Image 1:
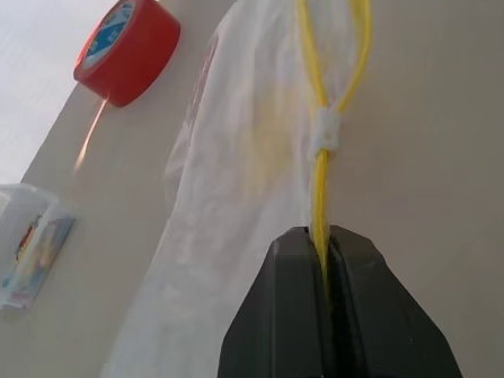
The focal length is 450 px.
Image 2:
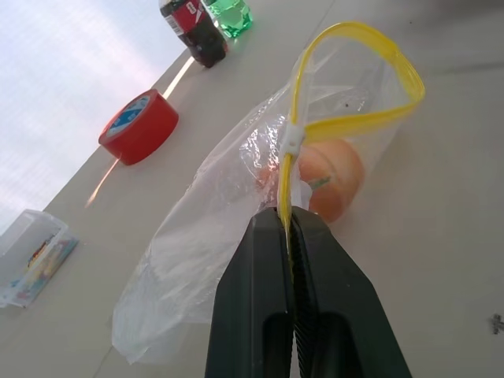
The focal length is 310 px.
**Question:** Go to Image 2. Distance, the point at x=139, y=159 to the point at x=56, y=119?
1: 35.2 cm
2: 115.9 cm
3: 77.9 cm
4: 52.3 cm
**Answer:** 1: 35.2 cm

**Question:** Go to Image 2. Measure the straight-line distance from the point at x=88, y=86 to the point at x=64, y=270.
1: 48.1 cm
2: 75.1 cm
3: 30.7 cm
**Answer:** 1: 48.1 cm

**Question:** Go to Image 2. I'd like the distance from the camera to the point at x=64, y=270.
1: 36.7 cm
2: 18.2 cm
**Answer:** 1: 36.7 cm

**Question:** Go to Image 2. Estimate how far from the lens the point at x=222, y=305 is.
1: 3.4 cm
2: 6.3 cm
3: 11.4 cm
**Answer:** 2: 6.3 cm

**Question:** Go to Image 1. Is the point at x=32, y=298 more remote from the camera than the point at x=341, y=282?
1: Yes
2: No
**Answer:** 1: Yes

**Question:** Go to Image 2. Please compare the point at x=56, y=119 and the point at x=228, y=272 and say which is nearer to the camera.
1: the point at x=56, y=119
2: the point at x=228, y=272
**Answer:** 2: the point at x=228, y=272

